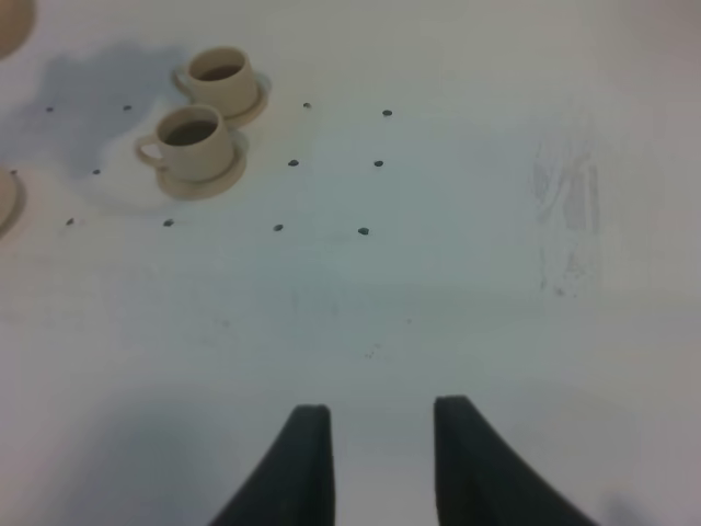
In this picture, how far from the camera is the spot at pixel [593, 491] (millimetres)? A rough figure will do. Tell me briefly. About 343 millimetres.
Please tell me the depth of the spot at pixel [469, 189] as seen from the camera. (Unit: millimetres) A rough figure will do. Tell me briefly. That's 497 millimetres.
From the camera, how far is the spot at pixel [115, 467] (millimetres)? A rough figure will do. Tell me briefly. Roughly 103 millimetres.
